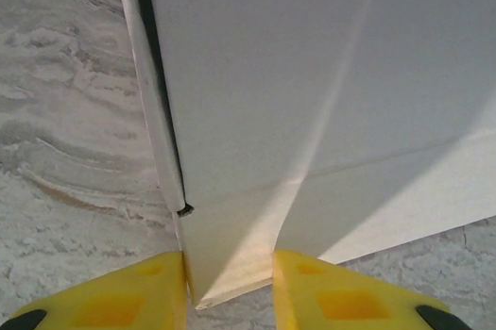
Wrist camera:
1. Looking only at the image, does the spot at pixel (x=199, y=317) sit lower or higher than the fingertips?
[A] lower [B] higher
A
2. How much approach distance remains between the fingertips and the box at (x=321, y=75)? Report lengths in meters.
0.019 meters
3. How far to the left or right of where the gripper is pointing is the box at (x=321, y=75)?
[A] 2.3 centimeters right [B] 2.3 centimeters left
A
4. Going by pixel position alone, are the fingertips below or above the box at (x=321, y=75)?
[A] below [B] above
A
